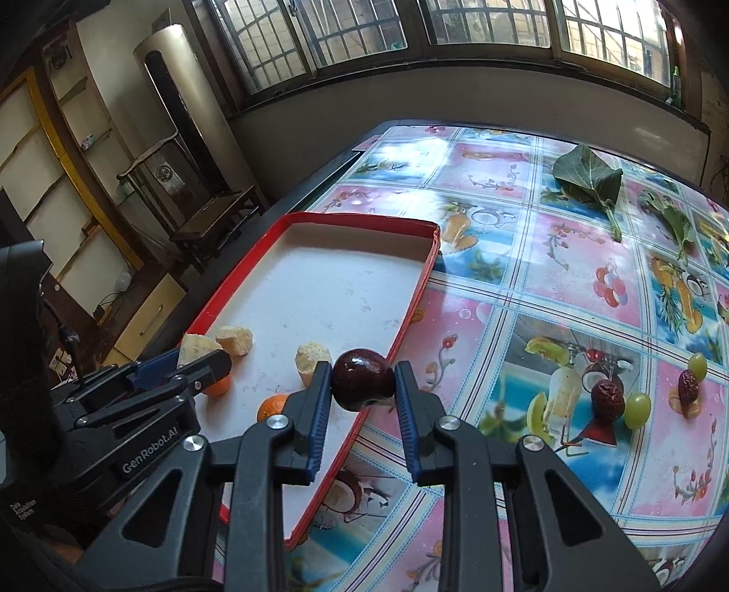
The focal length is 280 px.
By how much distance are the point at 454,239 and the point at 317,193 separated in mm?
245

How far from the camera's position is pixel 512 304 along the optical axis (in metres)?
0.206

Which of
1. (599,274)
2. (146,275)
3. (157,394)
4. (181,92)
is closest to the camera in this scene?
(157,394)

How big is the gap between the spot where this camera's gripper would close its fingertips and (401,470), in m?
0.081

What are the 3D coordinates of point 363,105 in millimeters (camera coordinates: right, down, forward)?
(12, -944, 1125)

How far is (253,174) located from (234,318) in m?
1.970

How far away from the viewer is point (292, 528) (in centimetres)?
13.9

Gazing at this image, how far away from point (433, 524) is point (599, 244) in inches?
11.76

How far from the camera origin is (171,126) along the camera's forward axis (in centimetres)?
116.6

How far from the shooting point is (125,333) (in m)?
1.173

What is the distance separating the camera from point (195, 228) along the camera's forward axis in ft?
3.993

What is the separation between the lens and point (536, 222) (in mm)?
256

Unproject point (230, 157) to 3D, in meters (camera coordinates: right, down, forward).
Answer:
(-0.859, -0.941, 1.528)

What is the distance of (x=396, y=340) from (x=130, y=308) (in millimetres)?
1774

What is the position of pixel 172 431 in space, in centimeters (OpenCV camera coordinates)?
(-7.7, 5.4, 8.6)

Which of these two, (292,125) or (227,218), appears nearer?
(227,218)

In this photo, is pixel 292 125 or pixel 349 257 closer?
pixel 349 257

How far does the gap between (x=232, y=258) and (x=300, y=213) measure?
12.0 centimetres

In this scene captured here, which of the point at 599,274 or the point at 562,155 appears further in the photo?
the point at 562,155

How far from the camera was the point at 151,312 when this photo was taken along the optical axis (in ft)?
4.289

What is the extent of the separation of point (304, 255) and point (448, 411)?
0.748 ft

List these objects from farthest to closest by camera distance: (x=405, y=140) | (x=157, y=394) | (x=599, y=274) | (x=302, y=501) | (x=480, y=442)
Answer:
(x=405, y=140), (x=599, y=274), (x=302, y=501), (x=157, y=394), (x=480, y=442)

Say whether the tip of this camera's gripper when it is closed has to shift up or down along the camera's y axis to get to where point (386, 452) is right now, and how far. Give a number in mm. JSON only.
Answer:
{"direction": "down", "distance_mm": 64}

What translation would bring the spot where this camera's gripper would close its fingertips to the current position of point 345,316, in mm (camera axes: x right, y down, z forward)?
(-15, -22, 114)

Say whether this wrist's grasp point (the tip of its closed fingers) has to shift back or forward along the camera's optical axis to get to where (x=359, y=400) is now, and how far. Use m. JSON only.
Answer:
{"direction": "back", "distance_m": 0.021}

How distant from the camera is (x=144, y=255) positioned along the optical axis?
1476mm

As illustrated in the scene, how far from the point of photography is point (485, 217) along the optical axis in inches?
11.04
